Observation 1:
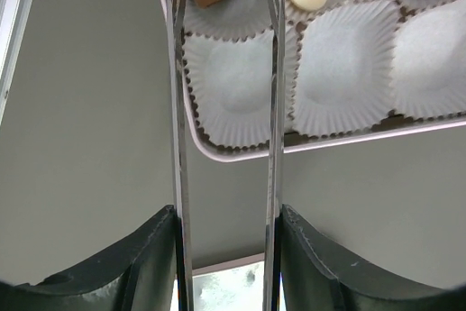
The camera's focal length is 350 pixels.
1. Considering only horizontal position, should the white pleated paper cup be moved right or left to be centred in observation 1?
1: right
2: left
2
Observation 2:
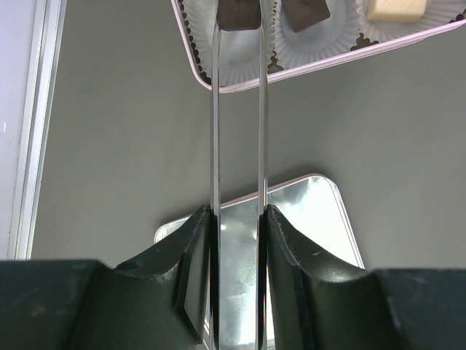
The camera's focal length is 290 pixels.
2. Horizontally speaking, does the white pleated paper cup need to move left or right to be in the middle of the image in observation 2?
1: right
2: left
2
